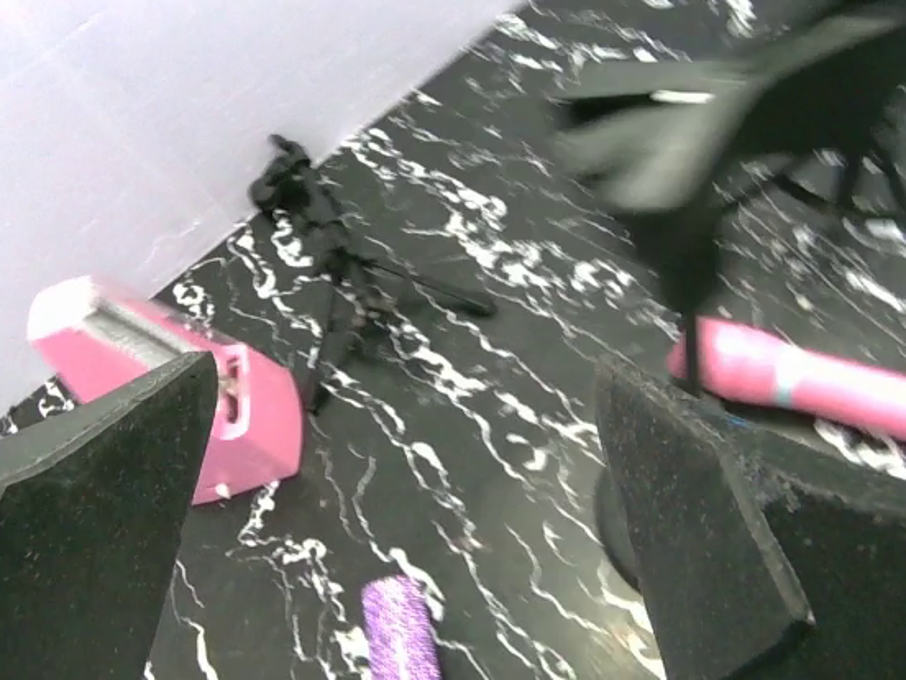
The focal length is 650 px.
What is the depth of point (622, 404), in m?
0.129
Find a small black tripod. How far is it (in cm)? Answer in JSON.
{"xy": [289, 186], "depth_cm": 64.8}
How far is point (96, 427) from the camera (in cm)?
9.7
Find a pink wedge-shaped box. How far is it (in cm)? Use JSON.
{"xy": [97, 334], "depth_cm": 36.7}
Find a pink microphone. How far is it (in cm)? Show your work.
Pixel: (749, 367)
Edges: (816, 416), (831, 357)
Size in pixels = √((831 − 816)² + (416 − 357)²) = 61 px
Real size ≈ 3.5 cm
Distance = focal length × real size ÷ size in pixels = 650 × 3.5 ÷ 61 = 37.3 cm
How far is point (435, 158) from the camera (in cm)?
63.1
